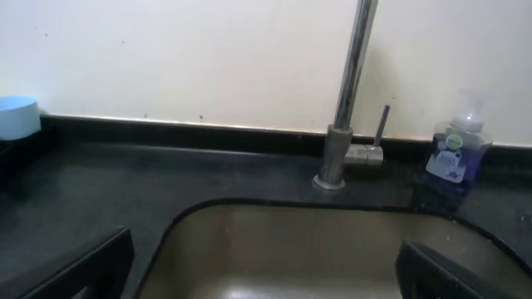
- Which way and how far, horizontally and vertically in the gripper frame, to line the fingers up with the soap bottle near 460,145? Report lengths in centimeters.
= 30.1 right, 11.5 down
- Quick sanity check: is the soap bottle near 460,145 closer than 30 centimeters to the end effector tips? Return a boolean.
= false
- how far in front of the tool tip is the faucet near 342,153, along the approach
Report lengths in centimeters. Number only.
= 28.3
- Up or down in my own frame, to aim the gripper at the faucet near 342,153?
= down
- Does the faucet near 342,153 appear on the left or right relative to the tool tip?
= right
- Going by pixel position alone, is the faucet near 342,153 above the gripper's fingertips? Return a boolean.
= true
